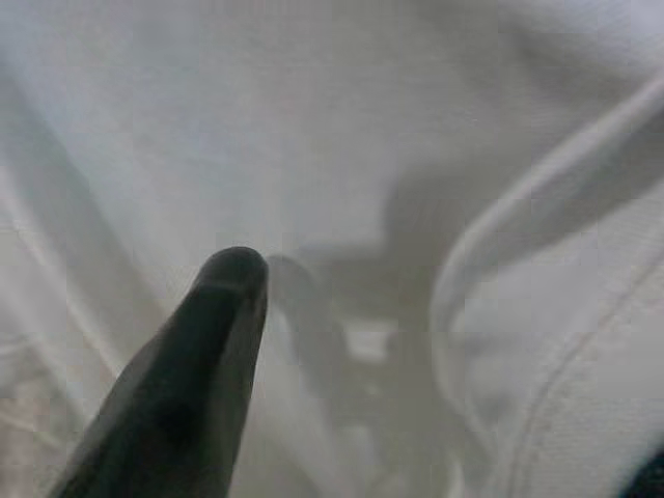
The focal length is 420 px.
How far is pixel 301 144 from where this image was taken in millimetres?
99

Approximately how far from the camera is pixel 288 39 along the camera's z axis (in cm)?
8.5

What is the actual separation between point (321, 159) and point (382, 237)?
0.03 metres

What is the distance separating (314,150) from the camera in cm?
9.8

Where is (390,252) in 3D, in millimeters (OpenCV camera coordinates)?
(14, 1, 110)

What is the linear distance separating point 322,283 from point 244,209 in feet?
0.10

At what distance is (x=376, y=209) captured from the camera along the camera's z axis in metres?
0.10

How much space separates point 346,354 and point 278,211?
53 millimetres

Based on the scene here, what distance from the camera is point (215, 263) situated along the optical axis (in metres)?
0.09

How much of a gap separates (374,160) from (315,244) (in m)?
0.03

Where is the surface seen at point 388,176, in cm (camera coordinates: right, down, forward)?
(1.2, -1.7, 9.9)

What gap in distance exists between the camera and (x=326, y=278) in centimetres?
11.9

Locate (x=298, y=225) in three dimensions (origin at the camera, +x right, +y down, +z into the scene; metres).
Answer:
(-0.010, -0.006, 0.110)

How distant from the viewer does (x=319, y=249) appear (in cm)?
11.3

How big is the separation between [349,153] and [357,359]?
6.9 cm

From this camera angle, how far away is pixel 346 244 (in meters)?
0.11

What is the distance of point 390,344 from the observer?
13.0cm
